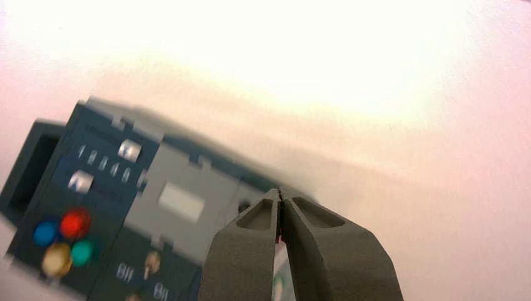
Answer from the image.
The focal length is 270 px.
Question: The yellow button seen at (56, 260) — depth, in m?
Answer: 0.297

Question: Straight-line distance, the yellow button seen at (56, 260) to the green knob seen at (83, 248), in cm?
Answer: 3.4

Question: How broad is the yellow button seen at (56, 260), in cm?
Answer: 3.0

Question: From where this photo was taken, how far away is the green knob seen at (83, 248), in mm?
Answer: 297

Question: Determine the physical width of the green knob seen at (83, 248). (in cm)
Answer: 2.4

